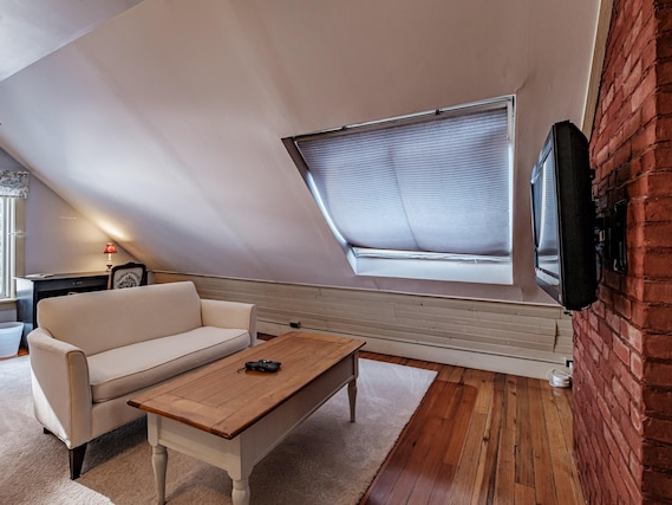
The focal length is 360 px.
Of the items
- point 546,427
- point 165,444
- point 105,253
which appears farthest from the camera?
point 105,253

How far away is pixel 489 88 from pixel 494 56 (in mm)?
169

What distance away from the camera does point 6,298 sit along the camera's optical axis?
3943mm

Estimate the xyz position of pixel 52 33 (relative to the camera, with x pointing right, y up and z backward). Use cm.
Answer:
(-165, 127, -201)

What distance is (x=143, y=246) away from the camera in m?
4.84

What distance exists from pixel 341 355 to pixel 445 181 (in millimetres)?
1335

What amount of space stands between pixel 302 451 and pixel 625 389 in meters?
1.56

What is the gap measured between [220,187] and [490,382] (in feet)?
9.26

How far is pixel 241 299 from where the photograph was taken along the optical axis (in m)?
4.64

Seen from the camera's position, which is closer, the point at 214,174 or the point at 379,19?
the point at 379,19

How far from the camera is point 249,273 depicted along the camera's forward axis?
435 cm

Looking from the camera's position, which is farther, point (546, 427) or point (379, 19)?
point (546, 427)

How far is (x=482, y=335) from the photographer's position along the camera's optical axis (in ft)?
10.6

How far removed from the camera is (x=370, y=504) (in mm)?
1632

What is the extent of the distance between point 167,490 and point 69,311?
132 cm

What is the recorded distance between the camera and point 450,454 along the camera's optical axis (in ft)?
6.65

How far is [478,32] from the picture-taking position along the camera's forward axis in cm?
154

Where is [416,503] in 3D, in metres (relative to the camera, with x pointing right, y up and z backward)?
(0.37, -1.16, -1.66)

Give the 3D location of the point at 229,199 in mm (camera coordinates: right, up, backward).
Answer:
(-952, 473, -3139)

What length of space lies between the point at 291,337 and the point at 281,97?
1.58m

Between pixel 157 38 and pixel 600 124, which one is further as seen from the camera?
pixel 157 38

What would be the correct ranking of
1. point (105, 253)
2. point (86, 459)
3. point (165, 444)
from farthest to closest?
1. point (105, 253)
2. point (86, 459)
3. point (165, 444)

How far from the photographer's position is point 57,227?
14.4ft
